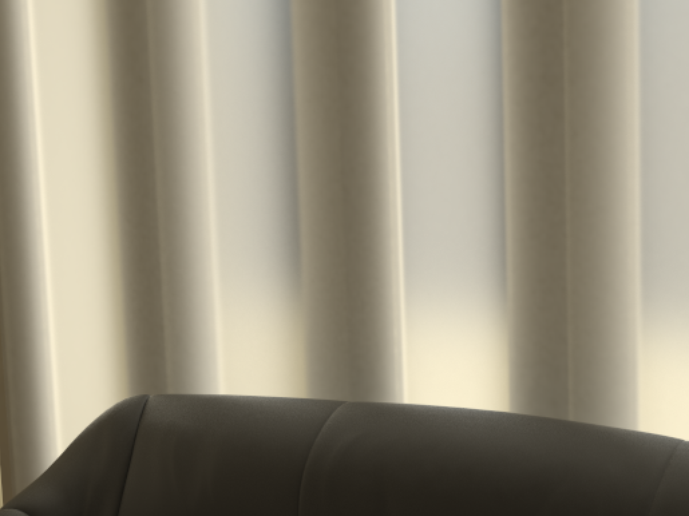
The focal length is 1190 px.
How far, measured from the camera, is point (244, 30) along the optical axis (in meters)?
2.80

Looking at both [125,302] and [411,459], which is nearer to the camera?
[411,459]

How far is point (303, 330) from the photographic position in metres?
2.83

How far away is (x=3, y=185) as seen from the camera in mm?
3292

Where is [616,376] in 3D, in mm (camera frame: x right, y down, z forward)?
(562, 245, 2428)

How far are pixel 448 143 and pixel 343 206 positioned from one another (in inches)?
12.2

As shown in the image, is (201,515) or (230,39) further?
(230,39)

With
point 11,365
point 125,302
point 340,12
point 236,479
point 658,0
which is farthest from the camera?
point 11,365

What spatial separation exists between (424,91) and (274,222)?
1.67 feet

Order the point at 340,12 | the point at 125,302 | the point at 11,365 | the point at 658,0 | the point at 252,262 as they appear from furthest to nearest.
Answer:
1. the point at 11,365
2. the point at 125,302
3. the point at 252,262
4. the point at 340,12
5. the point at 658,0

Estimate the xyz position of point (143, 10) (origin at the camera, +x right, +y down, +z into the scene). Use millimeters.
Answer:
(-492, -612, 2952)

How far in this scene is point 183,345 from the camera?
3032 millimetres

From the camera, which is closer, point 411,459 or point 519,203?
point 411,459

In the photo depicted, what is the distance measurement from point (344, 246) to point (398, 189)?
20 cm

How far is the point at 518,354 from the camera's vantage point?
8.33ft

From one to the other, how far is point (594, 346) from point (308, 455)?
0.63 metres

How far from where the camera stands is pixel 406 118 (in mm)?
2605

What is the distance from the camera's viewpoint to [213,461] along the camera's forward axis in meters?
2.53

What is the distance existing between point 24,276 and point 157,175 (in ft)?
1.83

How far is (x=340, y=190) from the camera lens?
8.93 feet

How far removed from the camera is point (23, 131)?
3.22 m

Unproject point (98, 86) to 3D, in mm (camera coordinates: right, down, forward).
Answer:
(-623, -438, 3065)

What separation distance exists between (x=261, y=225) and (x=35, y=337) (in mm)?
838
